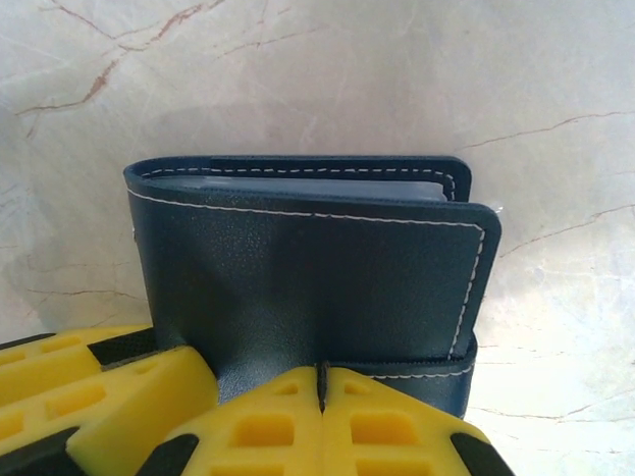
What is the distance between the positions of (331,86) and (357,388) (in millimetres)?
62

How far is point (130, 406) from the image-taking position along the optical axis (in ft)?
0.241

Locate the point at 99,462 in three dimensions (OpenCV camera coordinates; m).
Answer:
(-0.035, 0.036, 0.064)

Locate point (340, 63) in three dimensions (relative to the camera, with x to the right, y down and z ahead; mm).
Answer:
(5, -35, 81)

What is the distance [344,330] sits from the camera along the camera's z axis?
8.8 cm

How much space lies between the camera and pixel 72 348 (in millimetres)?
105

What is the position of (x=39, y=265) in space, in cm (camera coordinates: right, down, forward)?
(-7.9, 0.8, 11.2)

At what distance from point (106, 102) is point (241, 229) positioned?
0.044m

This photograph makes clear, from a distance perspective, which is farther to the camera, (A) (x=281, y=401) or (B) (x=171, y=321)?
(B) (x=171, y=321)

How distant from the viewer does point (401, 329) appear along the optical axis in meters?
0.086

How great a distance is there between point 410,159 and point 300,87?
0.092 ft

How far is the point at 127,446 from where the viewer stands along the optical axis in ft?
0.227

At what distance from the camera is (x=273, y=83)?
0.277 feet

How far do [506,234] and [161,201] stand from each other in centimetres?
7.8

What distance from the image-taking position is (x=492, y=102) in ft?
0.268

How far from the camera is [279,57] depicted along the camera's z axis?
0.269 feet

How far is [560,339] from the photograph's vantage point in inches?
4.18

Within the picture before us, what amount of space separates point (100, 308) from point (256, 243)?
0.215 ft

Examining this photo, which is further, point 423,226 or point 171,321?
point 171,321
